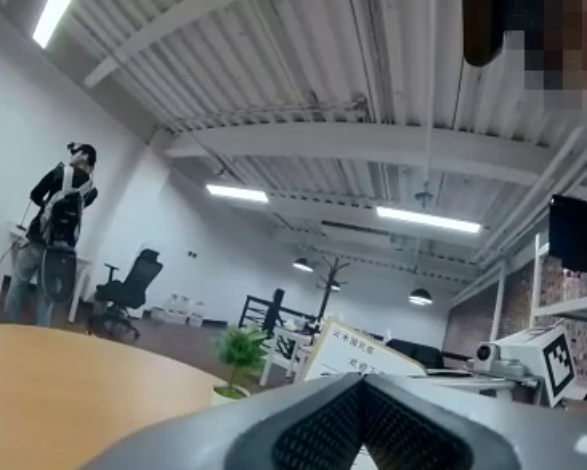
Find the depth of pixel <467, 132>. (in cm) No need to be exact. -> 185 centimetres
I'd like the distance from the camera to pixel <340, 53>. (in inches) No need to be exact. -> 69 inches
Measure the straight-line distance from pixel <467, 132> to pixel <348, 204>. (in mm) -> 2414 millimetres
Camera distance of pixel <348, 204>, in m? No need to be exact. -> 4.11 metres
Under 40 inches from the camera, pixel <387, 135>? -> No
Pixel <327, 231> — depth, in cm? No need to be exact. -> 475 centimetres
